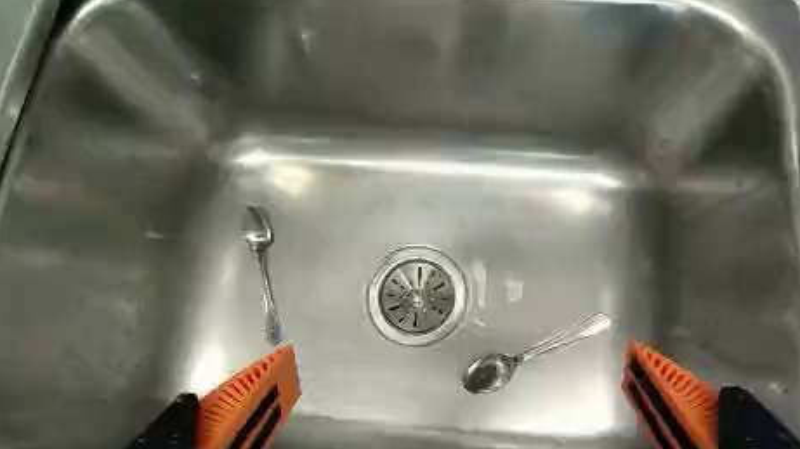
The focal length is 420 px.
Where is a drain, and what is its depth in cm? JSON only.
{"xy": [415, 293], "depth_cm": 46.6}
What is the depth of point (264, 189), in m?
0.482
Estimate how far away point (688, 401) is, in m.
0.136
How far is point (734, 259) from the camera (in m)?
0.313
